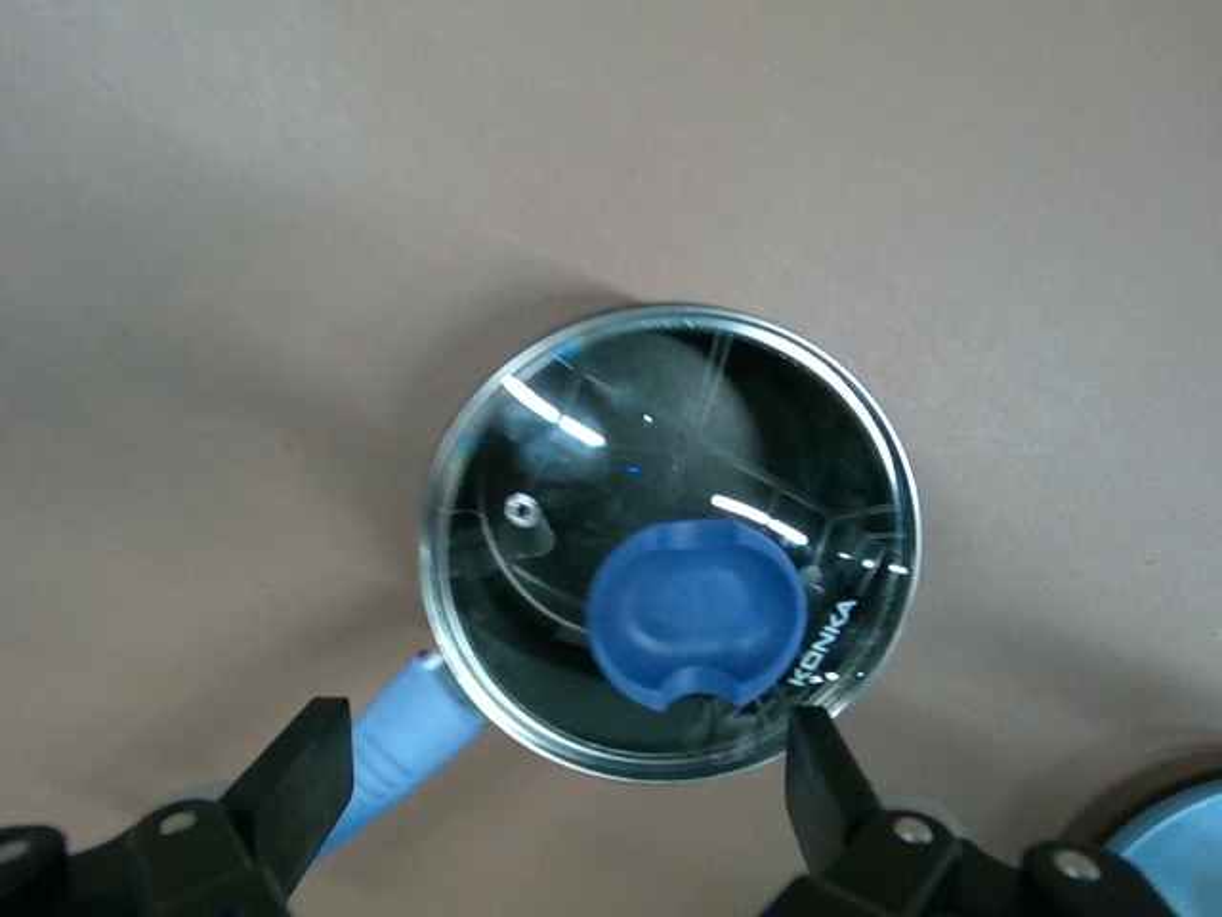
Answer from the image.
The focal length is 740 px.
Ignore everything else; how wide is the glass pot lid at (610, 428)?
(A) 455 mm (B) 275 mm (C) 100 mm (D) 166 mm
D
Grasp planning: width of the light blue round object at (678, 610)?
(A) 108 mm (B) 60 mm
B
